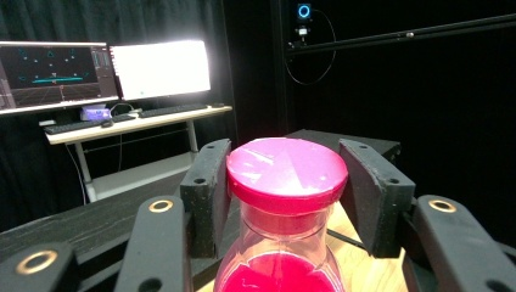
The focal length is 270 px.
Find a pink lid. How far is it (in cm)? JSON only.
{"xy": [287, 173], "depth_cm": 8.2}
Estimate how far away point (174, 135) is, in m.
2.04
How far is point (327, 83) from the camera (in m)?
1.46
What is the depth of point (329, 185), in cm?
7.6
